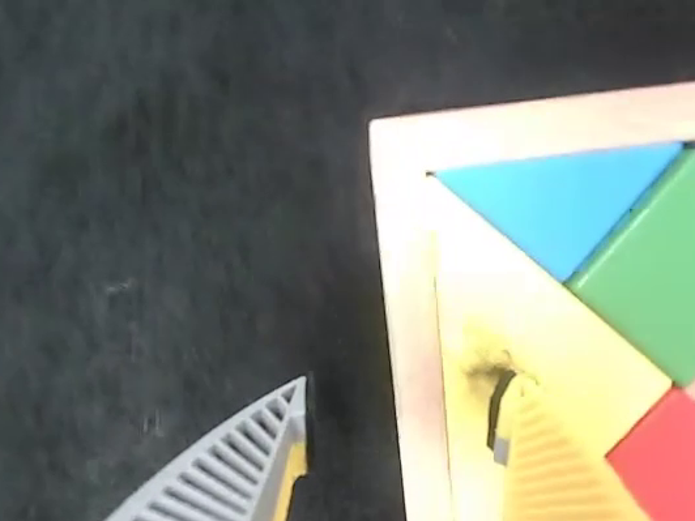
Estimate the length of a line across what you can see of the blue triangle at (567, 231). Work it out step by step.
Real span ≈ 2.5 cm
Endpoints: (558, 157), (573, 273)
Apparent span = √((573 - 558)² + (273 - 157)²) = 117 px
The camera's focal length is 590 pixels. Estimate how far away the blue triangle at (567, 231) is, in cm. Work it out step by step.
Depth = focal length · real span / apparent span = 590 · 2.5 / 117 = 12.6 cm
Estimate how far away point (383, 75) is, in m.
0.11
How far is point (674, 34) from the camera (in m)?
0.11
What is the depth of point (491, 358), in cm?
13.2
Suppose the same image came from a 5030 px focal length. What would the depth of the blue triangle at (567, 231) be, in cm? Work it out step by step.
Depth = focal length · real span / apparent span = 5030 · 2.5 / 117 = 107.5 cm
